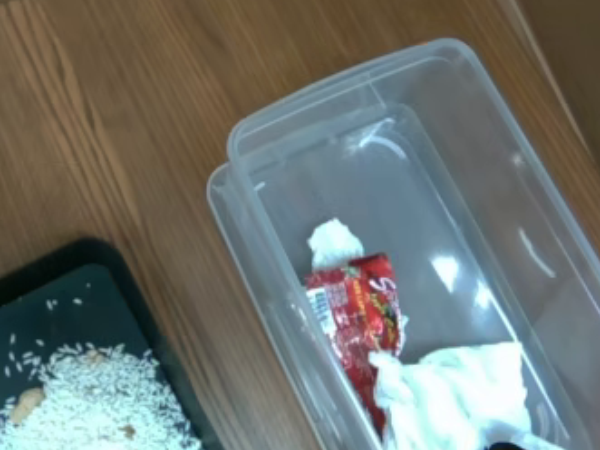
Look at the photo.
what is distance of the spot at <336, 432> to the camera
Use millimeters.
430 millimeters.
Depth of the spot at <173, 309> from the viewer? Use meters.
0.422 meters.
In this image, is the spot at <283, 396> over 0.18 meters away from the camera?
Yes.
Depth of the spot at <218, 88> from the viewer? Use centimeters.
48.1 centimeters.
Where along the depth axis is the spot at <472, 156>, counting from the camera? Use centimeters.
47.0 centimeters.
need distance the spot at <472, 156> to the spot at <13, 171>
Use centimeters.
34.3 centimeters.
